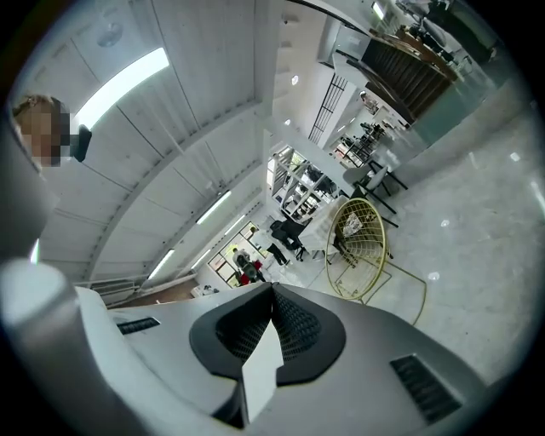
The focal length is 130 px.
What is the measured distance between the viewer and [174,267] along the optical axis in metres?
3.854

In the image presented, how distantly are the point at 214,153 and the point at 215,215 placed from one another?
2.176 metres

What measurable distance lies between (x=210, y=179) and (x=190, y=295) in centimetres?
510.7

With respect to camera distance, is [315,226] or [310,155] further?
[310,155]

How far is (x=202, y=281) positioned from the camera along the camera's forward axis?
4791 millimetres

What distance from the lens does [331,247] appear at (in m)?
1.117

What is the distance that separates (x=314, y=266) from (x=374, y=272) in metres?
1.175

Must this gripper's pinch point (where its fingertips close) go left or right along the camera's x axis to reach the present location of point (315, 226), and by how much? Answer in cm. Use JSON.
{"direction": "right", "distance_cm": 44.0}

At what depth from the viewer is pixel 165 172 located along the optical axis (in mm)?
1382

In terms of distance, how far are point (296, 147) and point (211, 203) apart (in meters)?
2.388

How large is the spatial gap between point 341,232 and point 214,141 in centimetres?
227.7

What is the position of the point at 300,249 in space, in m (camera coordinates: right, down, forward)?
(0.636, 0.792, 2.968)

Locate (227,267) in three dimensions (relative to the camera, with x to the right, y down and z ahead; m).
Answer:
(-1.851, 2.083, 4.873)

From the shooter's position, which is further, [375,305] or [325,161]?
[325,161]

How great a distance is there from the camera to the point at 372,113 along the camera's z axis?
9.651 feet

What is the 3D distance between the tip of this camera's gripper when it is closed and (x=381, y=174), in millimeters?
1663

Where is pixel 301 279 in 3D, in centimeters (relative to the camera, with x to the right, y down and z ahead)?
(45.7, 104.4, 198.0)

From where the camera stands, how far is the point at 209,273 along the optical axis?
4.889 m

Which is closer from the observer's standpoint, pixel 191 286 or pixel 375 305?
pixel 375 305

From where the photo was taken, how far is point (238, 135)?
2.211 meters

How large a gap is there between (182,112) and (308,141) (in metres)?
1.854

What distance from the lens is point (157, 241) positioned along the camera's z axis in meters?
2.351

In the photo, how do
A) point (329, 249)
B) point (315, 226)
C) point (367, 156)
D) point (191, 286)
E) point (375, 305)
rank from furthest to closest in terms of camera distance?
point (191, 286)
point (367, 156)
point (315, 226)
point (329, 249)
point (375, 305)

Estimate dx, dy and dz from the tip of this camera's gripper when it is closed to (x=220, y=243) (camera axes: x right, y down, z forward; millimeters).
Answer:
(-2070, 1000, 4741)

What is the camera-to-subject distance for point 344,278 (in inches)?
44.48

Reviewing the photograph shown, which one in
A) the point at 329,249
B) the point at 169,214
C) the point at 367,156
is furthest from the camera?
the point at 367,156

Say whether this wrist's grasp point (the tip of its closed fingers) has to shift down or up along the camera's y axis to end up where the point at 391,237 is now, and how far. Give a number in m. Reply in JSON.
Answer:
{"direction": "down", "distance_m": 0.140}
